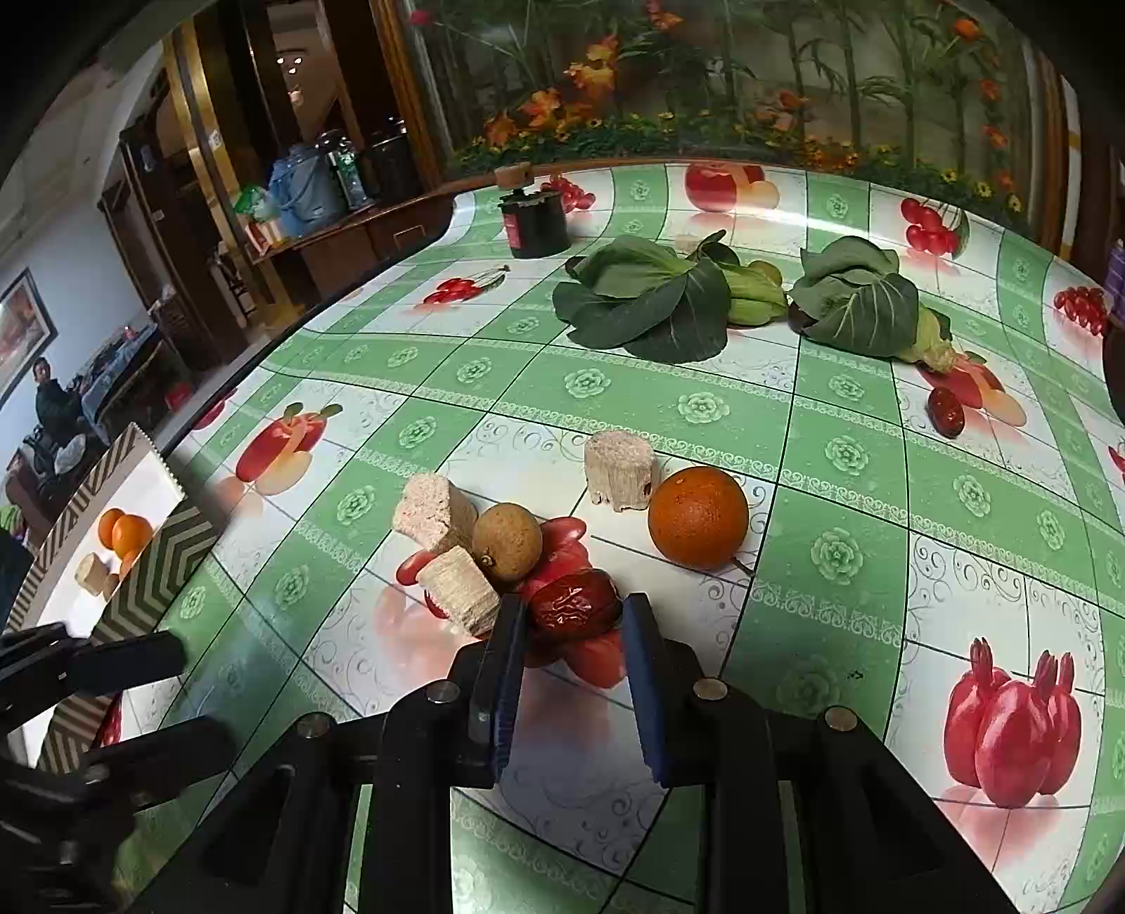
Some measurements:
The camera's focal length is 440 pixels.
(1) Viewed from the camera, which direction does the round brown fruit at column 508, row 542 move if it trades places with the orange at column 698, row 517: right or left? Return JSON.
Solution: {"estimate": "right"}
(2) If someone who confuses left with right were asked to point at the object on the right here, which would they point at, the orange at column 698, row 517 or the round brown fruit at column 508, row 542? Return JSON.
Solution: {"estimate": "the round brown fruit"}
